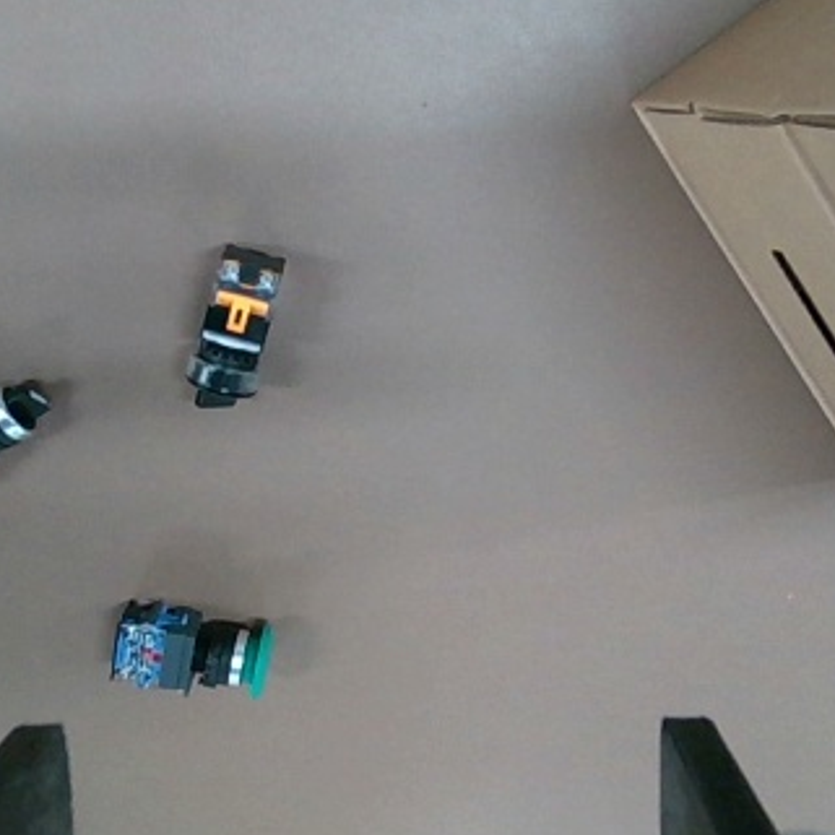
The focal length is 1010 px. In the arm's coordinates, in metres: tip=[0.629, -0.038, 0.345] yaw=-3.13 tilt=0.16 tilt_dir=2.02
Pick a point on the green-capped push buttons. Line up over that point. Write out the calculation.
Green-capped push buttons: pixel (191, 651)
Where the gripper would land: (356, 313)
Error right in the image ≈ -0.089 m
Error up in the image ≈ -0.166 m
Image right, in the arm's axes = (cos(yaw), sin(yaw)) = (cos(-3.13), sin(-3.13)) = (-1.000, -0.012)
Image up, in the arm's axes = (-sin(yaw), cos(yaw)) = (0.012, -1.000)
Move = error right × image right + error up × image up = -0.089 × (-1.000, -0.012) + (-0.166) × (0.012, -1.000) = (0.087, 0.167) m
Goal = tip + move = (0.629, -0.038) + (0.087, 0.167) = (0.716, 0.129) m
Length of the move = √(0.087² + 0.167²) = 0.188 m
Lined up before moving (within 0.02 m)? 0.188 ≥ 0.02, so no
